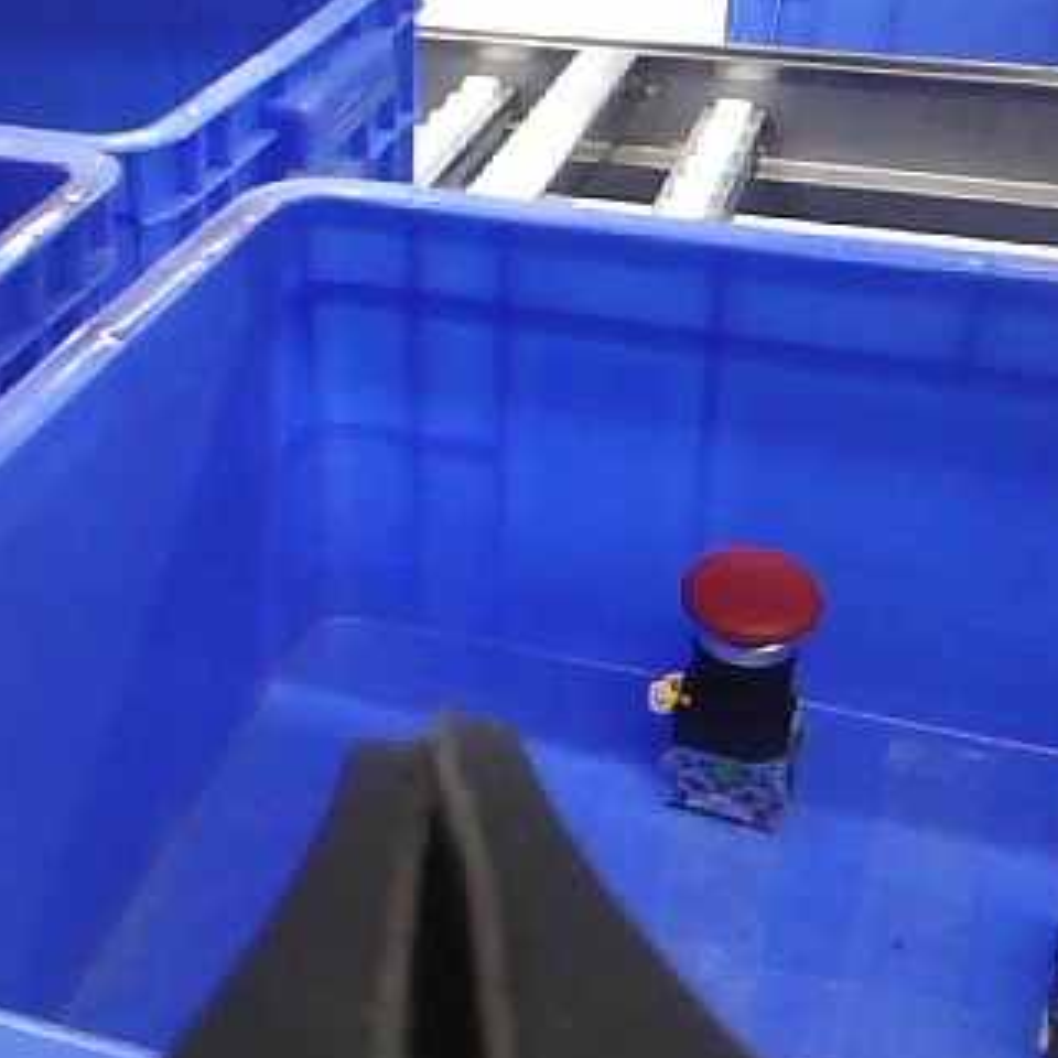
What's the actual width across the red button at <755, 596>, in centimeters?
3.7 cm.
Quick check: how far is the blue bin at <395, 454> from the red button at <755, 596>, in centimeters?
12.6 cm.
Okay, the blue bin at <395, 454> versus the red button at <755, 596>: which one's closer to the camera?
The red button.
